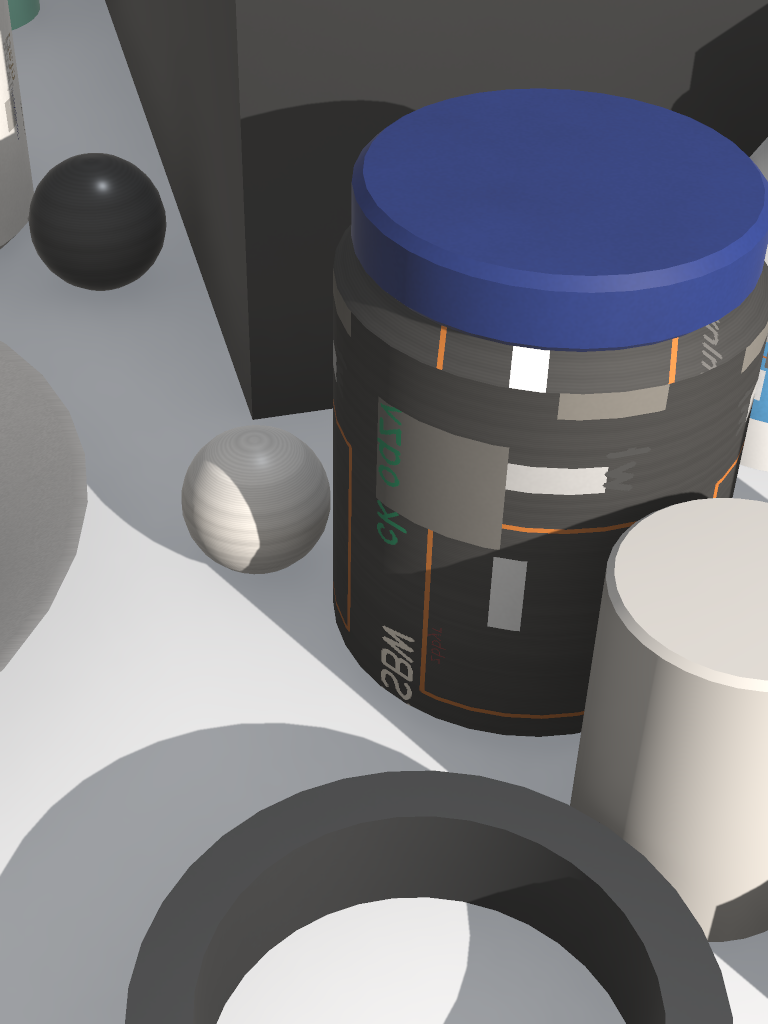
Estimate depth: pixel (765, 382). Answer: Roughly 15.0 inches
What distance is the jar at (530, 382) from the camera at? Answer: Roughly 10.2 inches
Which object has the greater depth, pixel (261, 871) or the ball at (256, 499)? Answer: The ball at (256, 499)
i need the depth for pixel (27, 301) Answer: Roughly 17.8 inches
Please report the distance between the lens and pixel (654, 600). Answer: Roughly 10.0 inches
how far is the jar at (530, 382) from pixel (584, 669) in real life Answer: Roughly 2.8 inches
Could you work out the distance between pixel (654, 600) and the ball at (256, 499)? Answer: Roughly 4.4 inches
